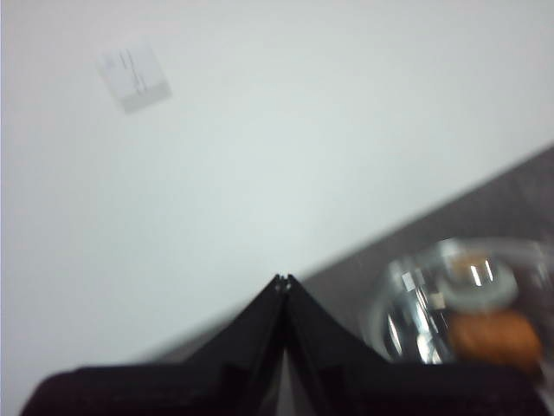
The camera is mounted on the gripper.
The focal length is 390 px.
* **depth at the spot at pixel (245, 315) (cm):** 10.1
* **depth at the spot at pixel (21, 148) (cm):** 63.7
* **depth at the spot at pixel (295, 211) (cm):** 82.6
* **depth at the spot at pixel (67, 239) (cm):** 69.1
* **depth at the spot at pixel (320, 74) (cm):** 76.8
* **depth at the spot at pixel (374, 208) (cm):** 89.4
